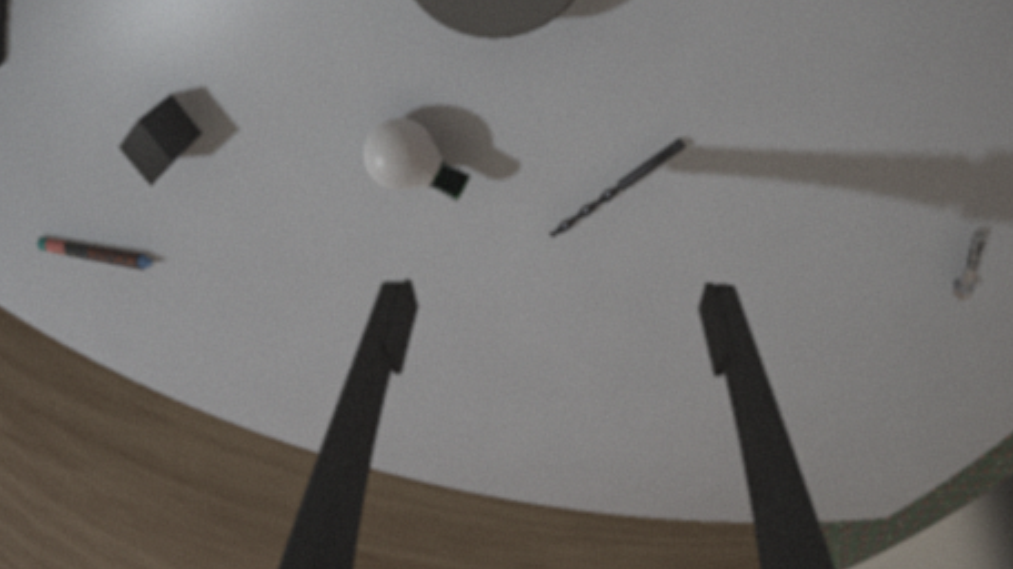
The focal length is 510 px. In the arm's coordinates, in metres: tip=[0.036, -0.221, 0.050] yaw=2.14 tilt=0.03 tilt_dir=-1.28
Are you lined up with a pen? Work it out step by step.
Pen: at (96, 254)
Going straight down, the gripper lands at: (565, 154)
Gap right in the image ≈ -0.295 m
Gap up in the image ≈ -0.057 m
Image right, in the arm's axes = (cos(yaw), sin(yaw)) = (cos(2.14), sin(2.14)) = (-0.539, 0.842)
Image up, in the arm's axes = (-sin(yaw), cos(yaw)) = (-0.842, -0.539)
Move = gap right × image right + gap up × image up = -0.295 × (-0.539, 0.842) + (-0.057) × (-0.842, -0.539) = (0.207, -0.218) m
Target = tip + move = (0.036, -0.221) + (0.207, -0.218) = (0.243, -0.439) m
Distance to move = √(0.207² + (-0.218)²) = 0.301 m
Lined up (within 0.02 m)? 0.301 ≥ 0.02, so no
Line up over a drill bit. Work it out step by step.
Drill bit: at (623, 185)
Going straight down, the gripper lands at: (565, 154)
Gap right in the image ≈ 0.022 m
Gap up in the image ≈ -0.010 m
Image right, in the arm's axes = (cos(yaw), sin(yaw)) = (cos(2.14), sin(2.14)) = (-0.539, 0.842)
Image up, in the arm's axes = (-sin(yaw), cos(yaw)) = (-0.842, -0.539)
Move = gap right × image right + gap up × image up = 0.022 × (-0.539, 0.842) + (-0.010) × (-0.842, -0.539) = (-0.003, 0.024) m
Target = tip + move = (0.036, -0.221) + (-0.003, 0.024) = (0.033, -0.197) m
Distance to move = √((-0.003)² + 0.024²) = 0.024 m
Lined up already (within 0.02 m)? 0.024 ≥ 0.02, so no
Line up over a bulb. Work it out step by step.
Bulb: at (409, 158)
Going straight down, the gripper lands at: (565, 154)
Gap right in the image ≈ -0.053 m
Gap up in the image ≈ 0.011 m
Image right, in the arm's axes = (cos(yaw), sin(yaw)) = (cos(2.14), sin(2.14)) = (-0.539, 0.842)
Image up, in the arm's axes = (-sin(yaw), cos(yaw)) = (-0.842, -0.539)
Move = gap right × image right + gap up × image up = -0.053 × (-0.539, 0.842) + 0.011 × (-0.842, -0.539) = (0.019, -0.051) m
Target = tip + move = (0.036, -0.221) + (0.019, -0.051) = (0.055, -0.272) m
Distance to move = √(0.019² + (-0.051)²) = 0.054 m
Lined up already (within 0.02 m)? 0.054 ≥ 0.02, so no
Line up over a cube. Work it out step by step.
Cube: at (158, 138)
Going straight down, the gripper lands at: (565, 154)
Gap right in the image ≈ -0.168 m
Gap up in the image ≈ 0.025 m
Image right, in the arm's axes = (cos(yaw), sin(yaw)) = (cos(2.14), sin(2.14)) = (-0.539, 0.842)
Image up, in the arm's axes = (-sin(yaw), cos(yaw)) = (-0.842, -0.539)
Move = gap right × image right + gap up × image up = -0.168 × (-0.539, 0.842) + 0.025 × (-0.842, -0.539) = (0.070, -0.155) m
Target = tip + move = (0.036, -0.221) + (0.070, -0.155) = (0.106, -0.376) m
Distance to move = √(0.070² + (-0.155)²) = 0.170 m
Lined up already (within 0.02 m)? 0.170 ≥ 0.02, so no
